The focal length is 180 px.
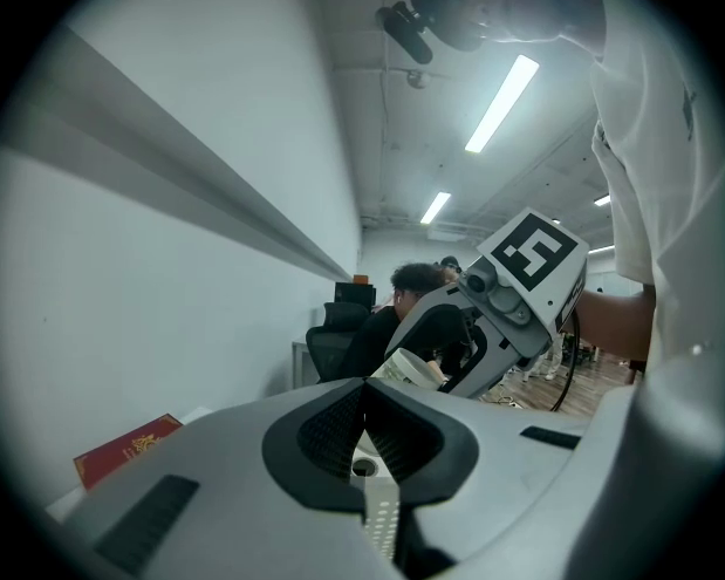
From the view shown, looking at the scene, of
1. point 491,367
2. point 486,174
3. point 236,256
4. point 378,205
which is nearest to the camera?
point 491,367

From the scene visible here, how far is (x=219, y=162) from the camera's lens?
350 mm

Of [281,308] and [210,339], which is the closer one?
[210,339]

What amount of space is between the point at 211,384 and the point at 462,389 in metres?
0.811

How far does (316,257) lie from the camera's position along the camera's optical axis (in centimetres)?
164.5

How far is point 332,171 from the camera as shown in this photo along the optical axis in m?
1.460

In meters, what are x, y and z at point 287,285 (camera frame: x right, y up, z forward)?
(-0.505, 0.031, 1.145)

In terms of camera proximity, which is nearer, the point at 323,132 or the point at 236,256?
the point at 236,256

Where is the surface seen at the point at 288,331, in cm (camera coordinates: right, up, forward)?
(-52.8, -29.4, 120.2)

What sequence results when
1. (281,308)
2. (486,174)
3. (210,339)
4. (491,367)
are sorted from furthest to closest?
(486,174), (281,308), (210,339), (491,367)

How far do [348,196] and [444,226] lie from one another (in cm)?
295.0

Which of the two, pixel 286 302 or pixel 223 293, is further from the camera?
pixel 286 302

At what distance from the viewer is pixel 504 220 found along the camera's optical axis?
12.144 ft

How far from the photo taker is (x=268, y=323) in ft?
3.067

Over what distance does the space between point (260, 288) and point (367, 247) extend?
4.204 m

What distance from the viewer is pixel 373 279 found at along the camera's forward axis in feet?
15.468

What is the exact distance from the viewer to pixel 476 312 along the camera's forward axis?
0.496ft

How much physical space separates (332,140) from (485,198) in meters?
3.403

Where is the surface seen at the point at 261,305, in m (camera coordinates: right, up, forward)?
(-0.532, -0.080, 0.865)

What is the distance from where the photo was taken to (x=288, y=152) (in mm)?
687

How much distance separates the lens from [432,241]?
4.731 metres

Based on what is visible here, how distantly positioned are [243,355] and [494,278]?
94.2cm

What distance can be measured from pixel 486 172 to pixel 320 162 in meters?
2.983
